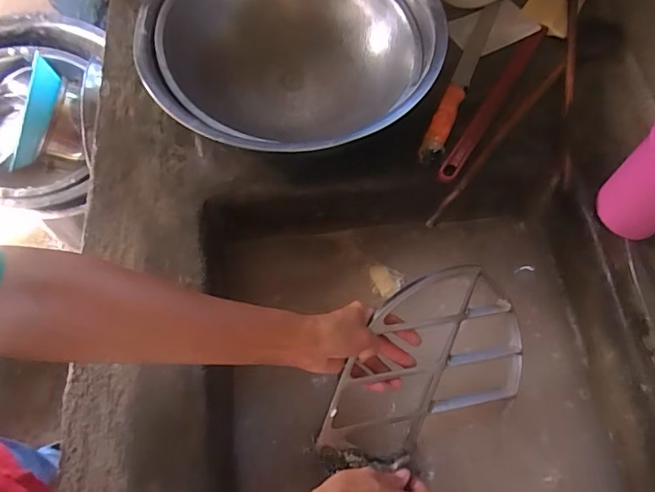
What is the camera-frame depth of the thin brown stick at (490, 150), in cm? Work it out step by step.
Edge pixels: (563, 61), (425, 224)
Physical size across the line of sight ~ 25.1 cm
Size in the image = sqrt((563 - 425)**2 + (224 - 61)**2) = 214 px
Focal length ~ 490 px
Distance from the camera = focal length * physical size / size in the image = 490 * 25.1 / 214 = 57.5 cm
